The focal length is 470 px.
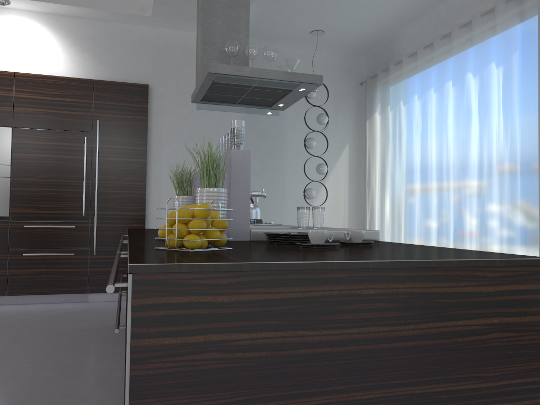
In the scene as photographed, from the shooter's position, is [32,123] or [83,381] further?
[32,123]

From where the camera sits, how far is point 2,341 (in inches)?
140

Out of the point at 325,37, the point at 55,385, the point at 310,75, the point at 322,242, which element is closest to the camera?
the point at 322,242

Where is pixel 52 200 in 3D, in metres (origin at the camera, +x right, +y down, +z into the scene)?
(-2.37, -0.03, 5.11)

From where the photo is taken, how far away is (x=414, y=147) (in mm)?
5917

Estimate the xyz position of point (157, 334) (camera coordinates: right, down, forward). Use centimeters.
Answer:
(-27, 31, 111)

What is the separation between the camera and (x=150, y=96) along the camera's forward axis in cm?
550

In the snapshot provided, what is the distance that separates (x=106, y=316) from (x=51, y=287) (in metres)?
1.02

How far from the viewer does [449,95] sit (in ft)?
17.4

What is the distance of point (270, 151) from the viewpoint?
6818 millimetres

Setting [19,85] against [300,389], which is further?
[19,85]

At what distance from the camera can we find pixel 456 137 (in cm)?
507

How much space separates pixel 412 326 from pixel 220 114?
4762 mm

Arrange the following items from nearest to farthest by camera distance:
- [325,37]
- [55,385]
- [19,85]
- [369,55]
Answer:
[55,385], [19,85], [325,37], [369,55]

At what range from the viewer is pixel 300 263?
121cm

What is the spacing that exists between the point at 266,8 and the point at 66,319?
4.12m

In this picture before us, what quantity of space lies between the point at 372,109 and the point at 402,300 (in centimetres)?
597

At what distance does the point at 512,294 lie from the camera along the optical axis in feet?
4.63

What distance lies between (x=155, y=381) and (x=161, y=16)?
490 cm

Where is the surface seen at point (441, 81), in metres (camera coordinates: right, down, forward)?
(1.97, -1.39, 5.39)

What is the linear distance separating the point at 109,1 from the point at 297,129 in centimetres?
305

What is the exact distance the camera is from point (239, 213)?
229 cm

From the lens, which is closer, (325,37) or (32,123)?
(32,123)
